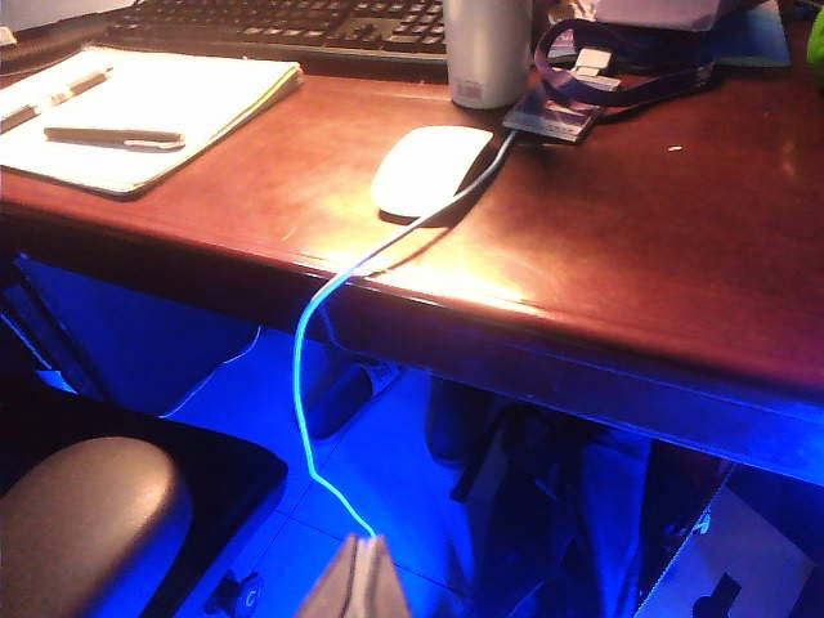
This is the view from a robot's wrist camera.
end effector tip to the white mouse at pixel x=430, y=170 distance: 317 mm
